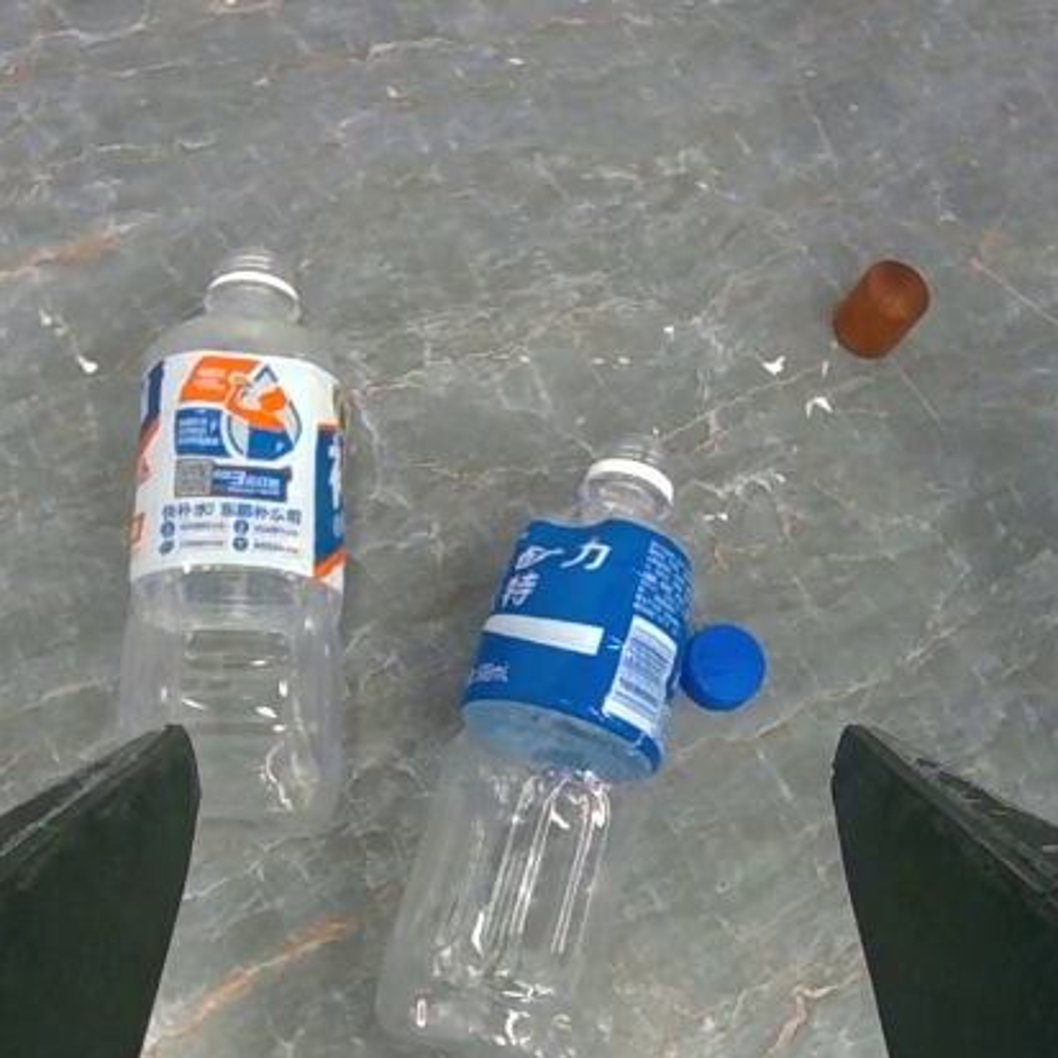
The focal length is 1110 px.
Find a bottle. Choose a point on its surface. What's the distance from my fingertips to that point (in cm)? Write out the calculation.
Where the fingertips would meet: at (512, 757), depth ≈ 14.9 cm
Bottle: at (234, 646), depth ≈ 31.0 cm
Ahead = object depth - fingertip depth = 31.0 - 14.9 = 16.1 cm
Right of the fingertips ≈ -8.0 cm
Down from the fingertips ≈ -1.1 cm
Total distance = √(ahead² + right² + down²) = √(16.1² + (-8.0)² + (-1.1)²) = 18.0 cm
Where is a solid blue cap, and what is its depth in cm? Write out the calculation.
Pixel: (723, 659)
Opposite edges: (723, 626), (723, 710)
Span in the image = 710 - 626 = 84 px
True span ≈ 3.0 cm
Distance = focal length × true span / span in the image = 1110 × 3.0 / 84 = 39.6 cm
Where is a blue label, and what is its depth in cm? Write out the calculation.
Pixel: (587, 626)
Opposite edges: (497, 597), (680, 657)
Span in the image = √((680 - 497)² + (657 - 597)²) = 193 px
True span ≈ 6.0 cm
Distance = focal length × true span / span in the image = 1110 × 6.0 / 193 = 34.5 cm
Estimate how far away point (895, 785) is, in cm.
12.6
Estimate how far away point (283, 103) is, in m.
0.451
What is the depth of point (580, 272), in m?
0.452
